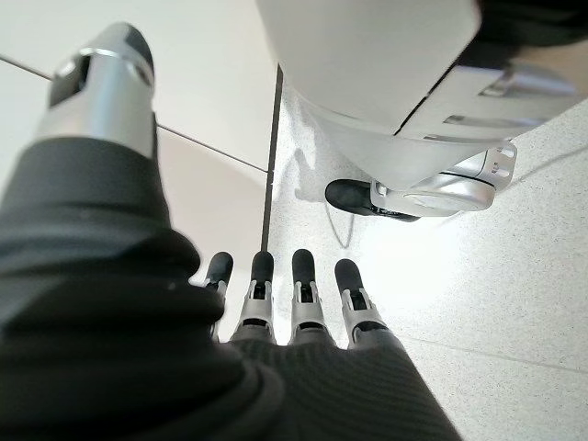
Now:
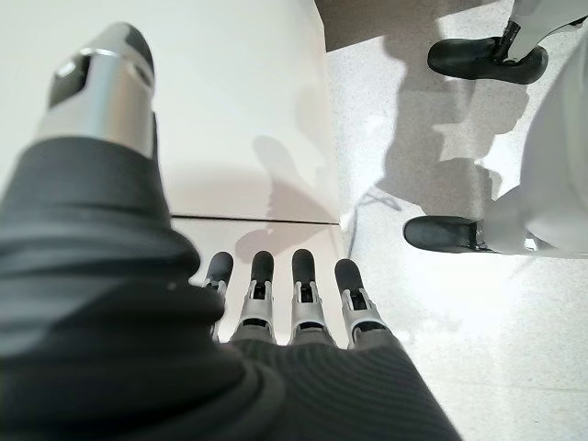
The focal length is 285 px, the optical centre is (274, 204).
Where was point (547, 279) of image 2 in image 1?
[428, 246]
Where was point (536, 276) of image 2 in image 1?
[420, 242]
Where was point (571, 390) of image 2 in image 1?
[426, 339]
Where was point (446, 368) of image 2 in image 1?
[332, 308]
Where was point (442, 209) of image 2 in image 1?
[360, 175]
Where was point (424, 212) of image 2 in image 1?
[344, 176]
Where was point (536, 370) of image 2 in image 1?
[402, 318]
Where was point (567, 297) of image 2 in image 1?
[441, 263]
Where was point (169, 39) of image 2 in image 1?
out of view
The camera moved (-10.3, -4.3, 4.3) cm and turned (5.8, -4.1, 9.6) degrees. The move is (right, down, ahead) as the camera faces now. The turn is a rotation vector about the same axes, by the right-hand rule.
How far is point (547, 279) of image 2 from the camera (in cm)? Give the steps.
Match in image 1: (428, 246)
Lens distortion: too large to triangulate
Depth ≈ 50.0 cm
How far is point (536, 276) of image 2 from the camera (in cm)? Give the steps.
Match in image 1: (420, 242)
Lens distortion: too large to triangulate
Depth ≈ 50.5 cm
